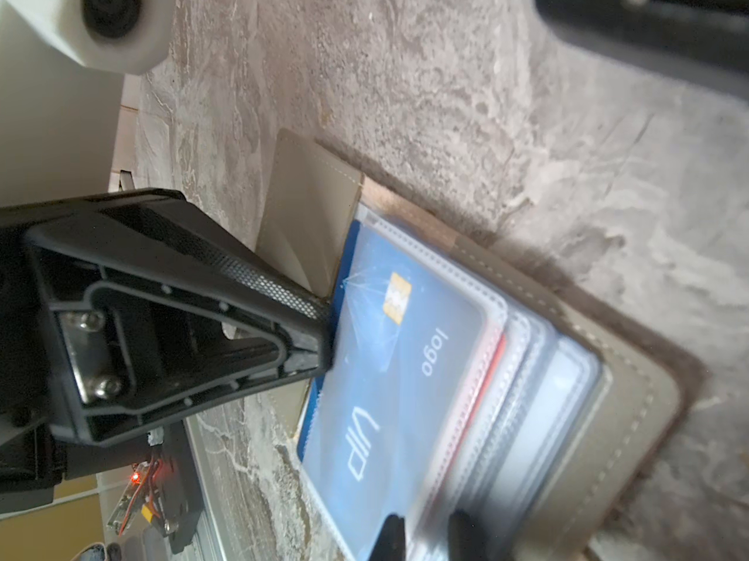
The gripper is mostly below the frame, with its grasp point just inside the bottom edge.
Required end-effector translation to the card holder at (625, 434)? In meters, please. A rough figure will do.
Right: 0.04 metres, up: 0.04 metres, back: 0.01 metres
The blue card at (409, 385): offset from the fingertips, in the hand frame? In meters, please. A rough figure will do.
Left: 0.00 metres, up: 0.03 metres, forward: 0.02 metres
